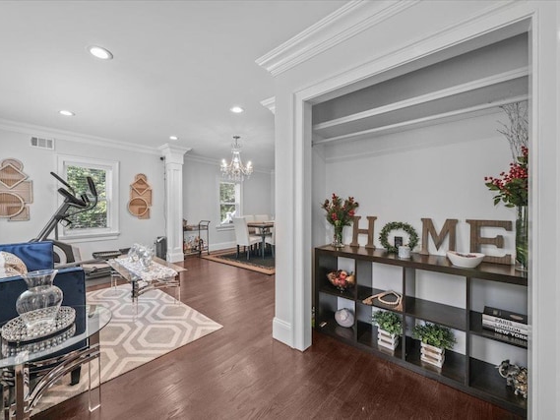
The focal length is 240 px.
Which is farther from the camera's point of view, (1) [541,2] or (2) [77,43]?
(2) [77,43]

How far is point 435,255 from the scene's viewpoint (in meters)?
2.05

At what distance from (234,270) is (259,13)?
13.3ft

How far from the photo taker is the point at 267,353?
2052 millimetres

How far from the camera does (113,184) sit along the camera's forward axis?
475 centimetres

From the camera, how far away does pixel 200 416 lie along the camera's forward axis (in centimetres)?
142

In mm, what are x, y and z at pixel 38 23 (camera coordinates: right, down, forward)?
(-1757, -1361, 1668)

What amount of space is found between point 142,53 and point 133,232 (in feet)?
13.3

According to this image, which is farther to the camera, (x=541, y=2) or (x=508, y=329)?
(x=508, y=329)

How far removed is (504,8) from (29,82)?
402cm

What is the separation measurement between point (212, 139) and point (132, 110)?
1.62 meters

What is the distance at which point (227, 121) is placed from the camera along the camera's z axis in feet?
12.2

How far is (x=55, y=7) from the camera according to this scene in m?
1.54

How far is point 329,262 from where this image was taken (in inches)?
98.1

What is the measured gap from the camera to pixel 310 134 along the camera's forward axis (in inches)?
84.4

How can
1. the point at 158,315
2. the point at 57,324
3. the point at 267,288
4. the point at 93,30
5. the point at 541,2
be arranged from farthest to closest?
the point at 267,288 > the point at 158,315 > the point at 93,30 > the point at 57,324 > the point at 541,2

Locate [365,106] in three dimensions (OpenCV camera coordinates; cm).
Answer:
(83, -101, 236)

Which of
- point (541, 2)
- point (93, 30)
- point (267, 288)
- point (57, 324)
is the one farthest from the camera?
point (267, 288)

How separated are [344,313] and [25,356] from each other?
2250mm

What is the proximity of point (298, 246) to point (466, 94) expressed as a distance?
1634 mm

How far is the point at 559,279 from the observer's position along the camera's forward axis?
3.62ft

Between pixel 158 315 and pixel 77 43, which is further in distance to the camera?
pixel 158 315

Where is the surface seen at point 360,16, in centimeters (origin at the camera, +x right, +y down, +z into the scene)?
(54, -130, 163)
